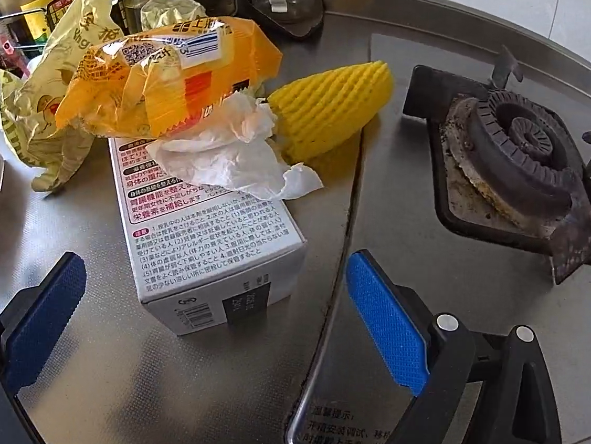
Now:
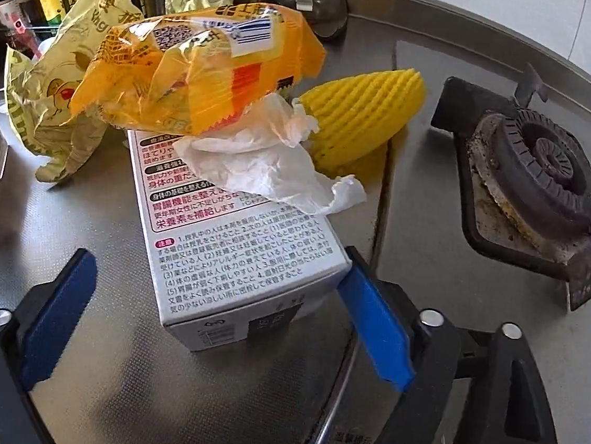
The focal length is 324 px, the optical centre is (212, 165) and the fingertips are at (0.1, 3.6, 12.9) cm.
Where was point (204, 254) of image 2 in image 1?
[175, 240]
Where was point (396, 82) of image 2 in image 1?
[362, 75]
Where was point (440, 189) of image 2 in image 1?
[414, 175]
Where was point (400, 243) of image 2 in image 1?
[374, 228]
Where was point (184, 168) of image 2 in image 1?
[157, 168]
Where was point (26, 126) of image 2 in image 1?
[20, 140]
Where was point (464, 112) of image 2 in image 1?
[434, 99]
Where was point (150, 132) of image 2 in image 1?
[127, 138]
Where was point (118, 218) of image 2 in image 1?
[107, 220]
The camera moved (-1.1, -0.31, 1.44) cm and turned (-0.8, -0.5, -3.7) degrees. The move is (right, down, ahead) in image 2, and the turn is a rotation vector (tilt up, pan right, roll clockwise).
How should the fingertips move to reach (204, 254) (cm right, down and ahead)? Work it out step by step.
In image 1: (175, 240)
Lens distortion: small
Corrected for the turn = (175, 240) rotated by (0.8, 0.5, 3.7) degrees = (173, 233)
Shift in x = 173 − 204 = -31 px
Pixels from centre = 173 − 212 = -39 px
Depth = (focal length × move right − pixels from centre × move ahead) ÷ shift = (324 × (-1.1) − (-39) × 1.44) ÷ (-31) = (-356.4 − (-56.16)) ÷ (-31) = -300.24 ÷ (-31) = 9.7 cm
Right of the camera = (x − centre x) × depth ÷ focal length = (204 − 212) × 9.7 ÷ 324 = -0.2 cm
Down from the camera = (y − centre y) × depth ÷ focal length = (254 − 165) × 9.7 ÷ 324 = 2.7 cm
From the fingertips = (right, down, depth) − fingertips = (-0.2, 2.7, 9.7) − (0.1, 3.6, 12.9) = (-0.3, -0.9, -3.2) cm
Would closing now pinch that exact spot? maybe
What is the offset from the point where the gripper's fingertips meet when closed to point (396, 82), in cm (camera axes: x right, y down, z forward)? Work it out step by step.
In image 1: (362, 75)
Lens distortion: too large to triangulate
Estimated depth ≈ 17.3 cm
Right of the camera ≈ 11.4 cm
Down from the camera ≈ -5.2 cm
From the fingertips = (right, down, depth) − fingertips = (11.4, -5.2, 17.3) − (0.1, 3.6, 12.9) = (11.3, -8.8, 4.4) cm
Would closing now pinch that exact spot? no
